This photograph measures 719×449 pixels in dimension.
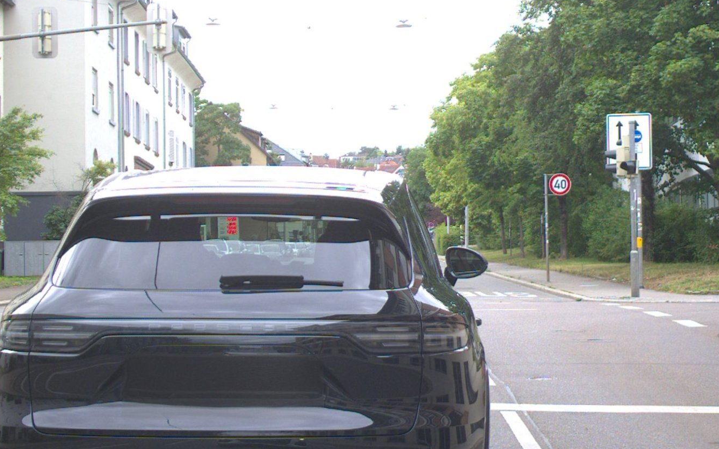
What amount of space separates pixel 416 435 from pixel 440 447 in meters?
0.10

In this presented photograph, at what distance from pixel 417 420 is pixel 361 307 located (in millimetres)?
460

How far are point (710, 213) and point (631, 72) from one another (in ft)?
52.5

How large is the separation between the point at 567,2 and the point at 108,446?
47.6 m

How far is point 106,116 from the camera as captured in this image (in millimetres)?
69803

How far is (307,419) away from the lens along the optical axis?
642 centimetres

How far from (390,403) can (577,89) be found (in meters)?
45.6

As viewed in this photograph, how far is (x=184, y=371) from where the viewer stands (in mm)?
6404

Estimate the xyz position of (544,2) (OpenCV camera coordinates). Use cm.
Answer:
(529, -632, 5290)

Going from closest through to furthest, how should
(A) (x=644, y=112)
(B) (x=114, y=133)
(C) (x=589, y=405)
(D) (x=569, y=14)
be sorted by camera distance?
(C) (x=589, y=405), (A) (x=644, y=112), (D) (x=569, y=14), (B) (x=114, y=133)

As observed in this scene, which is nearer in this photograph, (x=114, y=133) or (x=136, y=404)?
(x=136, y=404)

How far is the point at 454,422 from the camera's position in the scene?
6588 millimetres

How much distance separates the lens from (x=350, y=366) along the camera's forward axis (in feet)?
21.5

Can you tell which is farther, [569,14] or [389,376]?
[569,14]

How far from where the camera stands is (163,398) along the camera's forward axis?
6.43 metres

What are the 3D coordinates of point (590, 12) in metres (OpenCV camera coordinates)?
(5.56, -5.09, 44.58)

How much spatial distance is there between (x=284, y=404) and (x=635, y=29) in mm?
38165

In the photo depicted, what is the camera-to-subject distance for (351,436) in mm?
6445

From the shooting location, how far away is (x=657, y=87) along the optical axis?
139 ft

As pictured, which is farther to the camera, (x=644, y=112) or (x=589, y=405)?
(x=644, y=112)

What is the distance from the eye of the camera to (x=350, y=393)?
6577 mm

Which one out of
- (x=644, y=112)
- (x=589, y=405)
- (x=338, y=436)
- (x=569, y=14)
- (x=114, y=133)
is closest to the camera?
(x=338, y=436)

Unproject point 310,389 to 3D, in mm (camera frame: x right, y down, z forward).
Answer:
(-171, 567, 6416)
